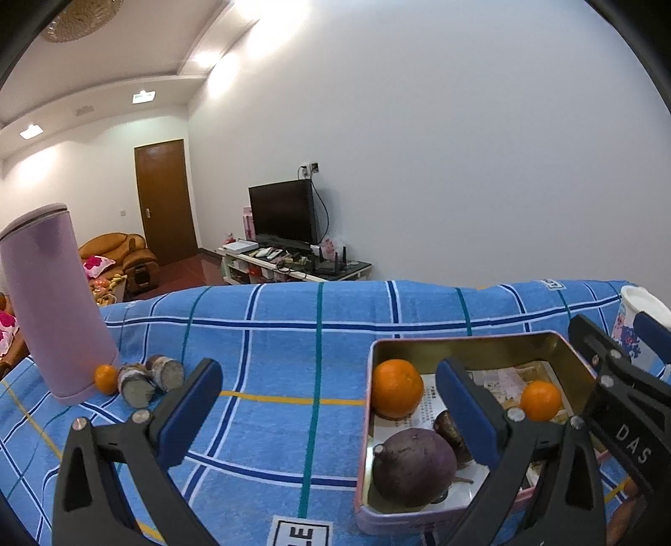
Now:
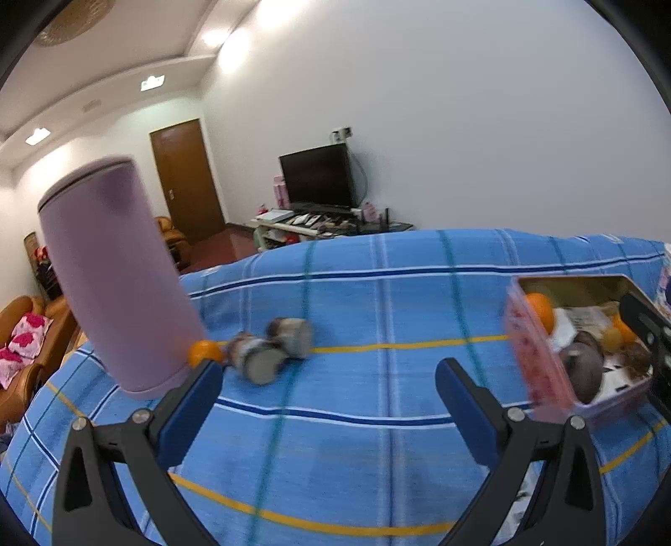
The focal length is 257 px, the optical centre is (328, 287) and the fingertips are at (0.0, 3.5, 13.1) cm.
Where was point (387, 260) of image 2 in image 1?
[257, 312]
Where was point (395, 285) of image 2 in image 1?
[259, 337]
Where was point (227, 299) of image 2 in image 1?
[136, 332]
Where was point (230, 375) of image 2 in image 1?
[120, 397]
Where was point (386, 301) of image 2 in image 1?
[247, 352]
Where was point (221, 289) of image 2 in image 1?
[133, 322]
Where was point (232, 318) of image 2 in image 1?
[137, 348]
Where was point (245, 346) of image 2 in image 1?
[124, 374]
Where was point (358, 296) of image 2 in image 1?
[226, 344]
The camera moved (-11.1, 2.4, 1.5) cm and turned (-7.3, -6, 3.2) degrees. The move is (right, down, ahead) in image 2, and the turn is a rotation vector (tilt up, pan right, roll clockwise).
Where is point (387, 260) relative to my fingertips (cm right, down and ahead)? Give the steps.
In image 1: (257, 312)
Lens distortion: small
Corrected for the turn = (257, 312) rotated by (7.3, 6, -3.2) degrees = (286, 282)
Disparity in x = 286 - 387 = -101 px
Pixels from centre = 286 - 328 = -42 px
Depth = (focal length · move right - pixels from centre · move ahead) / disparity = (257 · (-11.1) - (-42) · 1.5) / (-101) = (-2852.7 - (-63)) / (-101) = -2789.7 / (-101) = 27.6 cm
Right of the camera ≈ 6.5 cm
Down from the camera ≈ -3.0 cm
Offset = (right, down, depth) - fingertips = (6.5, -3.0, 27.6) - (0.0, 3.5, 13.1) = (6.5, -6.5, 14.5) cm
Is that point where the fingertips would close? no
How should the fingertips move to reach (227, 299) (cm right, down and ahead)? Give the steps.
In image 1: (136, 332)
Lens distortion: too large to triangulate
Depth ≈ 30.0 cm
Right of the camera ≈ -12.4 cm
Down from the camera ≈ 1.5 cm
Offset = (right, down, depth) - fingertips = (-12.4, 1.5, 30.0) - (0.0, 3.5, 13.1) = (-12.4, -2.0, 16.9) cm
Is that point where the fingertips would close? no
